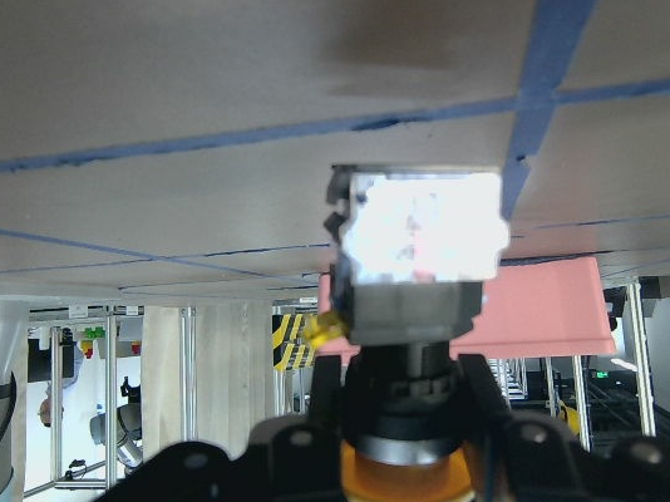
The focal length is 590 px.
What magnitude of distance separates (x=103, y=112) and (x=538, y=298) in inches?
21.38

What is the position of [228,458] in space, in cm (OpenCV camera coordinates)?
(-1.9, 3.8, 10.8)

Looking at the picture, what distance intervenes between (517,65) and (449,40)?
2.1 centimetres

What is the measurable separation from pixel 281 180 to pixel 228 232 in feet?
0.438

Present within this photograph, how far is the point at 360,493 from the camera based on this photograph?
13.6cm

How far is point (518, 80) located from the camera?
13.3 cm

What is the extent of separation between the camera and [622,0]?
98mm

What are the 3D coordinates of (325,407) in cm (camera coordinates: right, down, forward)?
(-0.2, 3.3, 12.3)

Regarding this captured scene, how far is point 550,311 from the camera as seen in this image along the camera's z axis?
1.977 ft

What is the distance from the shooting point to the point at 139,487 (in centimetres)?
9.7

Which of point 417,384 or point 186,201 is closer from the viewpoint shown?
point 417,384

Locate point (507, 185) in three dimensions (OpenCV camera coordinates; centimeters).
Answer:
(7.4, -2.8, 24.8)

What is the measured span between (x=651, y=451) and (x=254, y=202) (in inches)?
7.63

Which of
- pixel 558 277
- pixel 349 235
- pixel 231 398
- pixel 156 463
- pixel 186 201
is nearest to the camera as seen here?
pixel 156 463

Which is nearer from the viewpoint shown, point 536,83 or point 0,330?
point 536,83

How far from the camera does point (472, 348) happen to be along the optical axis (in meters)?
0.613

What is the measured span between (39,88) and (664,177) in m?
0.233

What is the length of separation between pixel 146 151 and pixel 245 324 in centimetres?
152.3

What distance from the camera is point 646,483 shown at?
0.095 metres

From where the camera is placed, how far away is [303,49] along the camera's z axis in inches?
4.47

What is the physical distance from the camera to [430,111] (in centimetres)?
15.0

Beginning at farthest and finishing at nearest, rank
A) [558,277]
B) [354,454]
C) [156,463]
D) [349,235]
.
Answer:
[558,277] > [354,454] > [349,235] > [156,463]

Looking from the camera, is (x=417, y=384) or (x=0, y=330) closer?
(x=417, y=384)
